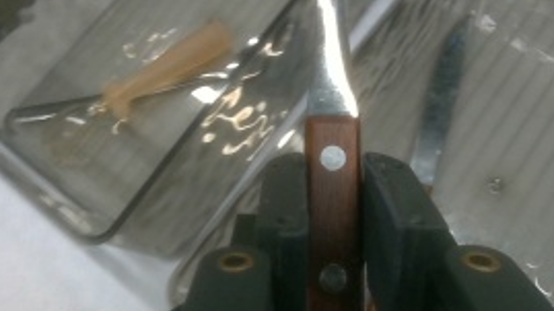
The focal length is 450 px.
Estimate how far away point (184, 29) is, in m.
0.282
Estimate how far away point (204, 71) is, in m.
0.263
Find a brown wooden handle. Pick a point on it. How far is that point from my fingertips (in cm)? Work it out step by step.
Where the fingertips would meet: pixel (329, 185), depth ≈ 11.2 cm
Brown wooden handle: pixel (196, 52), depth ≈ 25.5 cm
Ahead = object depth - fingertip depth = 25.5 - 11.2 = 14.3 cm
Right of the fingertips ≈ -6.4 cm
Down from the fingertips ≈ -6.7 cm
Straight-line distance = √(ahead² + right² + down²) = √(14.3² + (-6.4)² + (-6.7)²) = 17.0 cm
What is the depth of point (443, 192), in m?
0.228
